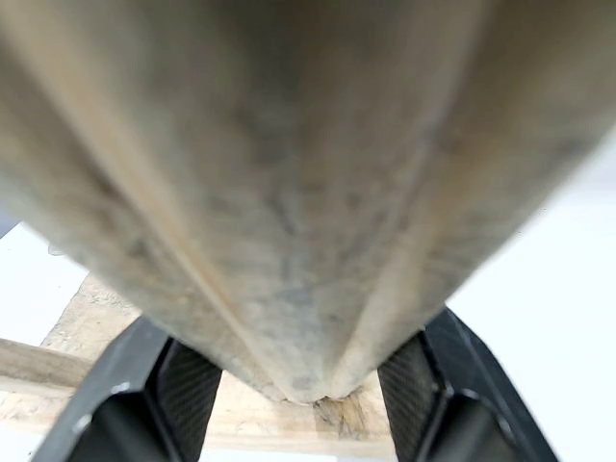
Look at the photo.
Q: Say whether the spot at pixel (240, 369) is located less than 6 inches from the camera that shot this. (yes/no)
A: Yes
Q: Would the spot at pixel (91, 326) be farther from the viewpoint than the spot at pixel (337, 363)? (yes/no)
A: Yes
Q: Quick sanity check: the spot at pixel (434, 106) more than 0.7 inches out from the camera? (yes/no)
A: Yes
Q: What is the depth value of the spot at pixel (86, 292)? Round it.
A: Somewhere near 7 inches.
